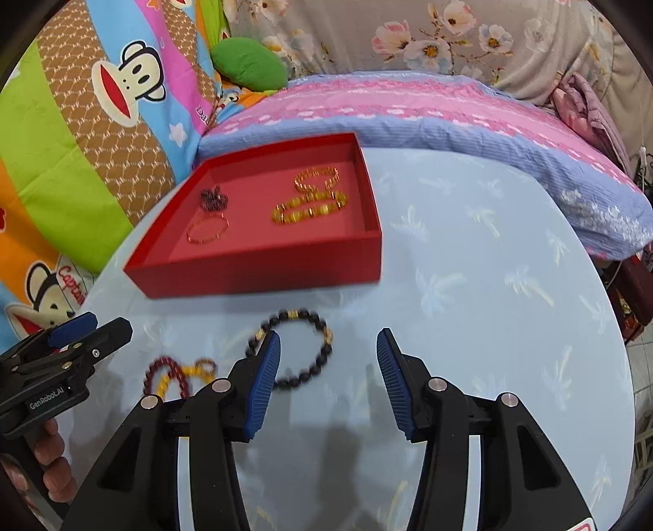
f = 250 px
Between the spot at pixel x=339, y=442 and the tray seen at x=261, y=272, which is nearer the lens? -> The spot at pixel x=339, y=442
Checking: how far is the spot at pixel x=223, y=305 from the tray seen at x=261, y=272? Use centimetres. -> Approximately 5.5 cm
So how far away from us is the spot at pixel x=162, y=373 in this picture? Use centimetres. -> Approximately 17.0 cm
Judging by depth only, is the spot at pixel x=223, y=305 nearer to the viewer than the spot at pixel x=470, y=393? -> No
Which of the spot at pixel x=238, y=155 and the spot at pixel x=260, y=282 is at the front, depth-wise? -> The spot at pixel x=260, y=282
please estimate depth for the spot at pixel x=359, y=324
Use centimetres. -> Approximately 18.1 cm
